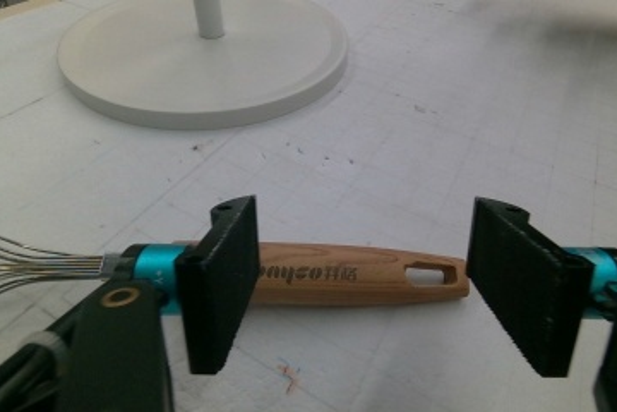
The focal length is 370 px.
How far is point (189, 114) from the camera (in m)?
0.215
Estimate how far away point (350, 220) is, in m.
0.183
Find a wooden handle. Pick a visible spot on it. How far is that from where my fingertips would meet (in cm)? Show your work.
Where the fingertips would meet: at (361, 230), depth ≈ 11.4 cm
Wooden handle: at (314, 275), depth ≈ 14.0 cm
Ahead = object depth - fingertip depth = 14.0 - 11.4 = 2.6 cm
Right of the fingertips ≈ -1.5 cm
Down from the fingertips ≈ 1.9 cm
Total distance = √(ahead² + right² + down²) = √(2.6² + (-1.5)² + 1.9²) = 3.6 cm
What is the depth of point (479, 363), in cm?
14.0
